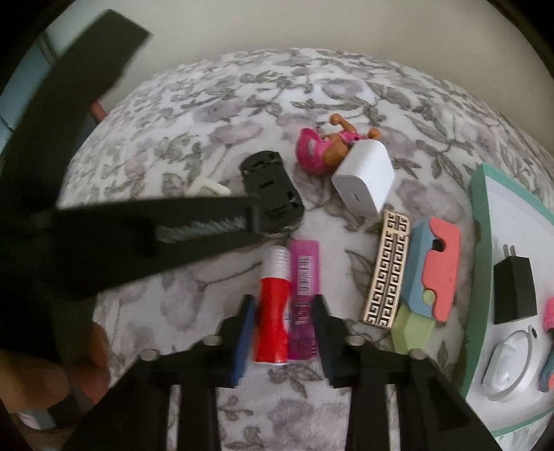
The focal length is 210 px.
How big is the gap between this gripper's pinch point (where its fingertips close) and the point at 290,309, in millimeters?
8

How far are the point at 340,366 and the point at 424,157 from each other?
199 millimetres

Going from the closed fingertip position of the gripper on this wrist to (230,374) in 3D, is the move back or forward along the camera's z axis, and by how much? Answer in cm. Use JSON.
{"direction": "back", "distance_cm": 6.7}

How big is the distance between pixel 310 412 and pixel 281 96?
31.8 cm

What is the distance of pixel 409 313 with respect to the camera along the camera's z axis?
10.8 cm

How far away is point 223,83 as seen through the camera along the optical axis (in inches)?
11.00

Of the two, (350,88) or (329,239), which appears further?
(350,88)

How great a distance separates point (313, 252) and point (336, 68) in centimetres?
31.1

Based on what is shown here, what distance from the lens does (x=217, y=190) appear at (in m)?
0.156

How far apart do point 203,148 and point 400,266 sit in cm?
22.2

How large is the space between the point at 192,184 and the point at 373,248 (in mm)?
166

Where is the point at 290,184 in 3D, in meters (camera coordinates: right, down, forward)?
(0.007, -0.041, 0.142)

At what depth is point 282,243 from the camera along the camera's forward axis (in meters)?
0.153

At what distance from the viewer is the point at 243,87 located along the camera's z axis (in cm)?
25.8

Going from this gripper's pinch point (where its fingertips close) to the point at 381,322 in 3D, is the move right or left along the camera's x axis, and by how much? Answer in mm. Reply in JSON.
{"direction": "right", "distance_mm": 58}

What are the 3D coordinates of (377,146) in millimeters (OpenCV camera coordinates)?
(66, -67, 124)

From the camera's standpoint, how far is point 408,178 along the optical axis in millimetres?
155

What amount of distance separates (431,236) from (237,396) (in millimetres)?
170

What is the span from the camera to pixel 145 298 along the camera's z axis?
155 mm

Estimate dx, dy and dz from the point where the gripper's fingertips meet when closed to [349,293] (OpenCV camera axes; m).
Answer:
(0.044, -0.004, 0.003)

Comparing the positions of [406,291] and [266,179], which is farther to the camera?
[266,179]

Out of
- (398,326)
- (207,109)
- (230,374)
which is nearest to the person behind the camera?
(230,374)

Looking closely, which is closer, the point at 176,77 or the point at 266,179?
the point at 266,179

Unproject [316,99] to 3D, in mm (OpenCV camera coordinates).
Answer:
(43, -174, 212)

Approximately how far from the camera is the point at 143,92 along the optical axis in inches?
15.44

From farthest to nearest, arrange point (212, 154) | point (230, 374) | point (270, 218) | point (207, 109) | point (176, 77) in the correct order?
point (176, 77) → point (207, 109) → point (212, 154) → point (270, 218) → point (230, 374)

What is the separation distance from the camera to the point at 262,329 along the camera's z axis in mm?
110
